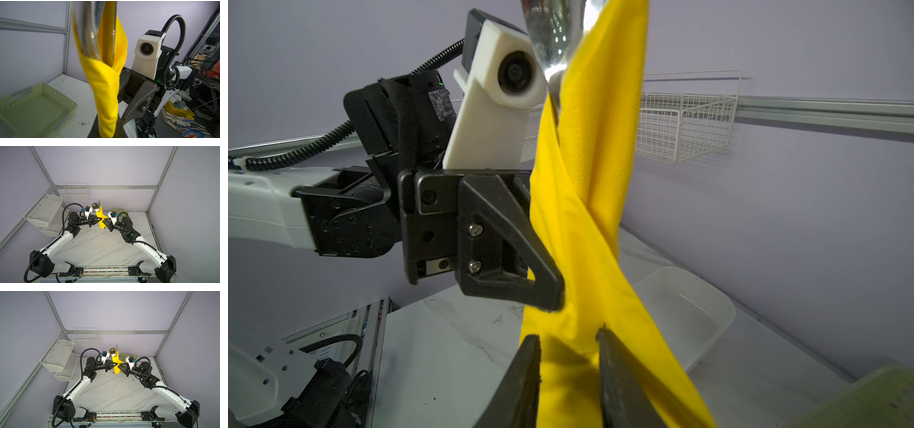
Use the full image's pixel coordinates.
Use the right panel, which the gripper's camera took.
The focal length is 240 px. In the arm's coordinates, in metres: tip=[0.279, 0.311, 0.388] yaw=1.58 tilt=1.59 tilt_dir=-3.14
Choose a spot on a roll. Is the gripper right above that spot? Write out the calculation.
Roll: at (584, 222)
Where the gripper would land: (565, 358)
Offset right in the picture ≈ 0.010 m
Offset up in the picture ≈ 0.013 m
Picture right, in the arm's axes = (cos(yaw), sin(yaw)) = (cos(1.58), sin(1.58)) = (-0.009, 1.000)
Picture up, in the arm's axes = (-sin(yaw), cos(yaw)) = (-1.000, -0.009)
Move = offset right × picture right + offset up × picture up = 0.010 × (-0.009, 1.000) + 0.013 × (-1.000, -0.009) = (-0.013, 0.010) m
New position = tip + move = (0.279, 0.311) + (-0.013, 0.010) = (0.266, 0.321) m
Length of the move = √((-0.013)² + 0.010²) = 0.016 m
Lined up (within 0.02 m)? 0.016 < 0.02, so yes
